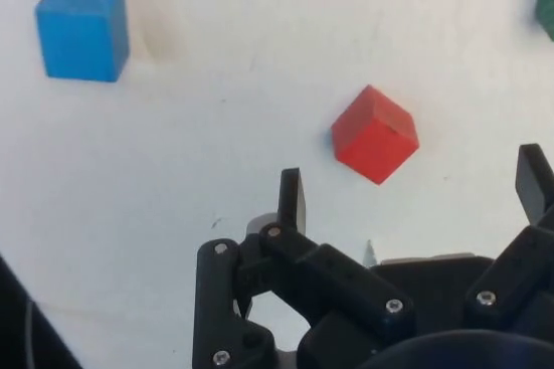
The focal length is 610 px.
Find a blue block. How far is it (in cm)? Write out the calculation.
Location: (83, 32)
Opposite edges: (40, 40), (128, 40)
Size in pixels = 128 - 40 = 88 px
Actual size ≈ 6.1 cm
Depth = focal length × actual size / size in pixels = 610 × 6.1 / 88 = 42.3 cm
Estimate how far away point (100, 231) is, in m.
0.60
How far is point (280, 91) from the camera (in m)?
0.50
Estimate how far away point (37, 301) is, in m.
0.67
